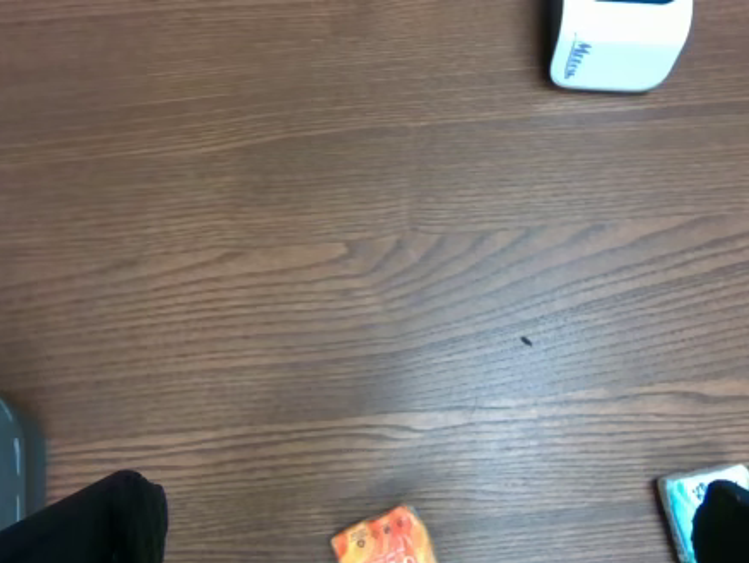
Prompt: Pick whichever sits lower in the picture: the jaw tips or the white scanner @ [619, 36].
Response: In the picture, the jaw tips appear lower than the white scanner @ [619, 36].

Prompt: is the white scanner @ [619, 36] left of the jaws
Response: no

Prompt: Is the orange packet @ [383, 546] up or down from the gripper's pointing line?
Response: It's down.

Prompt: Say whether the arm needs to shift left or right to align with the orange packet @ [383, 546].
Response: The answer is left.

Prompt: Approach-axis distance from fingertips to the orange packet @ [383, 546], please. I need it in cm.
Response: Something like 15.8 centimetres.

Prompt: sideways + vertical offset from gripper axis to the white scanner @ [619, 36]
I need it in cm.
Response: Move 13.5 centimetres right and 7.4 centimetres up.

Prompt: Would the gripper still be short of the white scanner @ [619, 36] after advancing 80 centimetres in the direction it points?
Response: no

